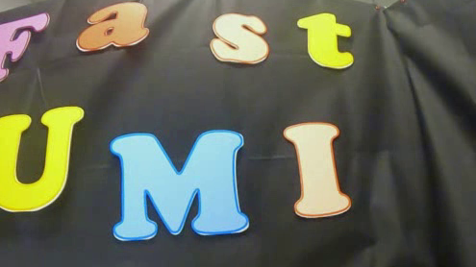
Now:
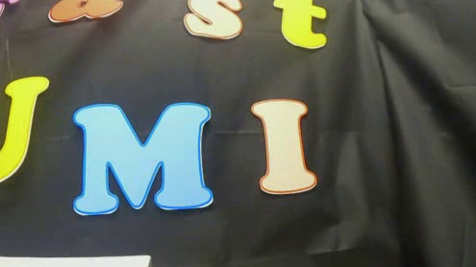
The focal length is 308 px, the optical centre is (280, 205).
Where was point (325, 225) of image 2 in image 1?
[360, 246]
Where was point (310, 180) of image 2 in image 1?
[344, 202]
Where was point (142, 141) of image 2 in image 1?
[178, 169]
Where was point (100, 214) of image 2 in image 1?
[139, 240]
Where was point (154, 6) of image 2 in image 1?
[179, 32]
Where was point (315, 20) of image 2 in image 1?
[340, 39]
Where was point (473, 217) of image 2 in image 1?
out of view
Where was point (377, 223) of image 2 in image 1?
[412, 242]
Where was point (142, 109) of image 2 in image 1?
[176, 137]
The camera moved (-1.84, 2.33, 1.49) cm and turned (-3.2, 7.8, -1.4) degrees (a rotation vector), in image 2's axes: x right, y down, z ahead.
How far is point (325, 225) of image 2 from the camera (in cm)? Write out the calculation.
In image 1: (360, 246)
Lens distortion: too large to triangulate
Estimated depth ≈ 87.5 cm
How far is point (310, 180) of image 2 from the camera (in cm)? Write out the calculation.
In image 1: (344, 202)
Lens distortion: small
With the camera's turn undone = (344, 202) rotated by (3.2, -7.8, 1.4) degrees = (302, 186)
Parallax in x = 302 − 310 = -8 px, too small to triangulate
Estimated depth ≈ 85.6 cm
